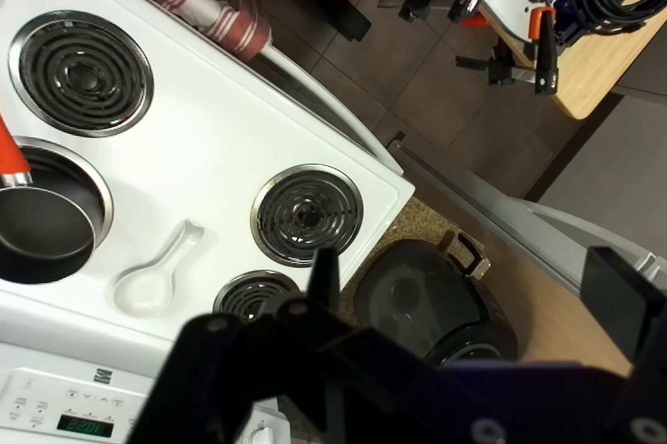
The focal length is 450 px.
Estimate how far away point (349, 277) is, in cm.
106.8
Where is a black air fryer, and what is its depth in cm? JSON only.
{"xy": [424, 301], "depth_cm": 99.9}
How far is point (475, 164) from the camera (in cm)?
228.8
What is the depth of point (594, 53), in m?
0.659
